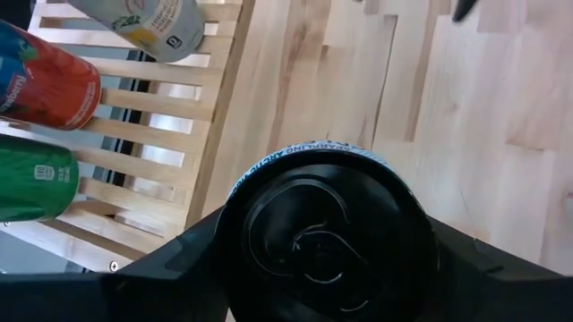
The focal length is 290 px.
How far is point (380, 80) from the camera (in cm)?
35.1
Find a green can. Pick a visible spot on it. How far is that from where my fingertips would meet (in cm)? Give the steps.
Where the fingertips would meet: at (316, 214), depth ≈ 11.0 cm
Green can: at (38, 165), depth ≈ 21.3 cm
Ahead = object depth - fingertip depth = 21.3 - 11.0 = 10.3 cm
Right of the fingertips ≈ -19.6 cm
Down from the fingertips ≈ -1.8 cm
Total distance = √(ahead² + right² + down²) = √(10.3² + (-19.6)² + (-1.8)²) = 22.2 cm
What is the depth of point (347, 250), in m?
0.08
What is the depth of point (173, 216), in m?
0.22
